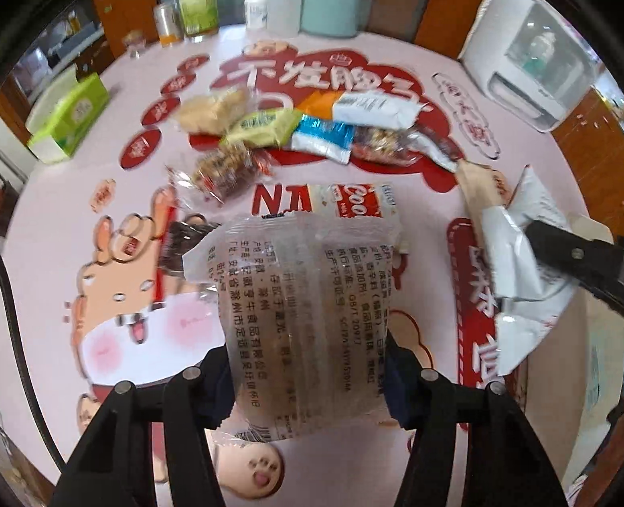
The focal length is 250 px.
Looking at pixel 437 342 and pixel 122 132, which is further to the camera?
pixel 122 132

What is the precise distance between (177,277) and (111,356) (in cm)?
9.7

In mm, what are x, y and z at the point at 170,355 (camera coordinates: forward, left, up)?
(152, 107, -76)

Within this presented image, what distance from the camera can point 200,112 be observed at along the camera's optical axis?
7.43 inches

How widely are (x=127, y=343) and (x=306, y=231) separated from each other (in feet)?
0.583

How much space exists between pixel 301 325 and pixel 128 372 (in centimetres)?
17.1

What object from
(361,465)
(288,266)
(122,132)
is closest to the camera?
(288,266)

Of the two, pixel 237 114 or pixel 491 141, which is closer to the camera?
pixel 237 114

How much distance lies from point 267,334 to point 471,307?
19.1cm

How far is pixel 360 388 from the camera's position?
0.090m

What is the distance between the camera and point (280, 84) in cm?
25.9

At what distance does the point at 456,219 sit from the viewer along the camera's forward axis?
0.214 meters

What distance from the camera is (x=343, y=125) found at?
0.214 m

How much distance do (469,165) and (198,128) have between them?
291 millimetres

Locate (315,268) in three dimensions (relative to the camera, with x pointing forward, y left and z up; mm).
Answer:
(87, -1, -5)

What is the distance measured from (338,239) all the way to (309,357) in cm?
4.6

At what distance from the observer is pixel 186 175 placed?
0.663 feet

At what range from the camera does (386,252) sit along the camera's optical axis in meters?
0.098

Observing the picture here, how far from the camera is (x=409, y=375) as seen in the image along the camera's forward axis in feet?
0.246

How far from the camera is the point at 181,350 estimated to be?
0.507 ft

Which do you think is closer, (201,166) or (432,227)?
(201,166)

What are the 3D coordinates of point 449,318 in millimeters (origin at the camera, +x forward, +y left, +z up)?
(181, -117, -54)

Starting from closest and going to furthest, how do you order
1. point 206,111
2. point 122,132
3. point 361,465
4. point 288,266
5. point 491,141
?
point 288,266 → point 361,465 → point 206,111 → point 122,132 → point 491,141
